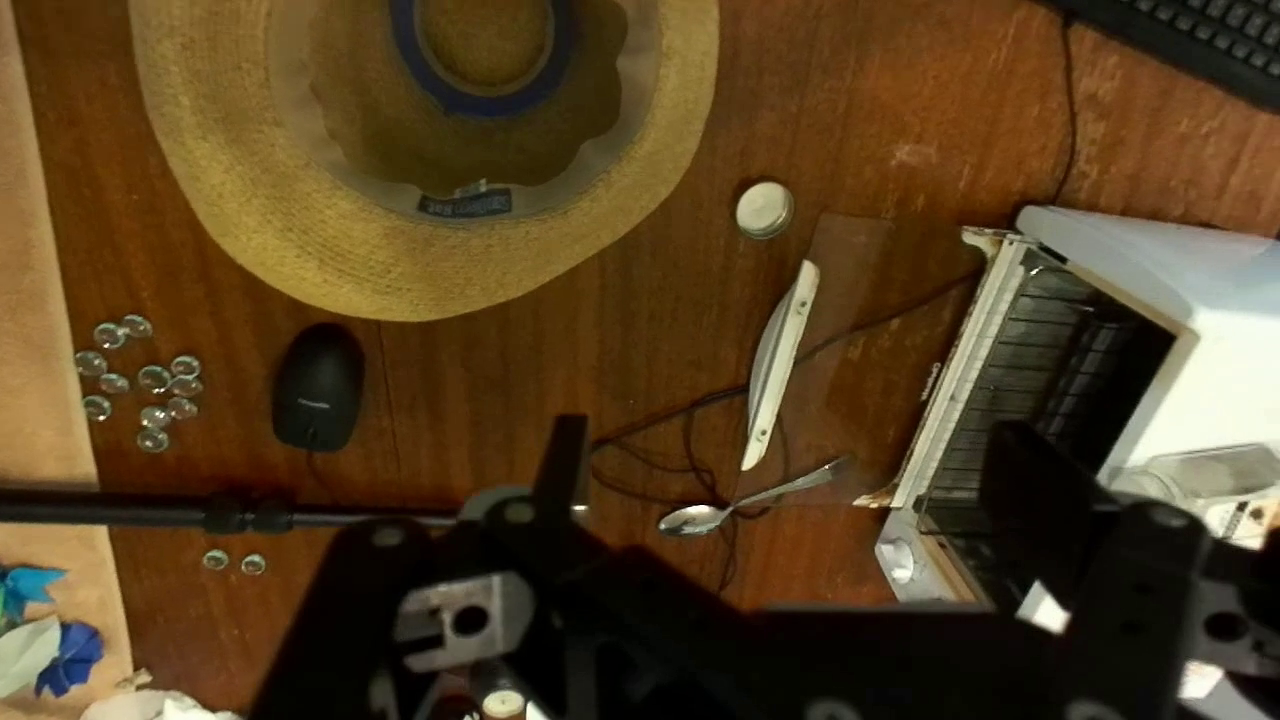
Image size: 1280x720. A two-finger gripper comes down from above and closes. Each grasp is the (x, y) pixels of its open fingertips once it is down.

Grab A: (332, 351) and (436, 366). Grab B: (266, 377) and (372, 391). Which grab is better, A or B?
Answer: B

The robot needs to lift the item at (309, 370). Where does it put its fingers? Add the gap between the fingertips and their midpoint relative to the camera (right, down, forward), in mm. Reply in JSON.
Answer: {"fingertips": [[263, 375], [376, 403]], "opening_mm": 82, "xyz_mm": [-249, 21, 562]}

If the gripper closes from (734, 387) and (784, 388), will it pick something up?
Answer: Yes

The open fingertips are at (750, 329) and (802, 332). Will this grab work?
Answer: Yes

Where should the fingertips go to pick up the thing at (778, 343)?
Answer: [[737, 358], [795, 364]]

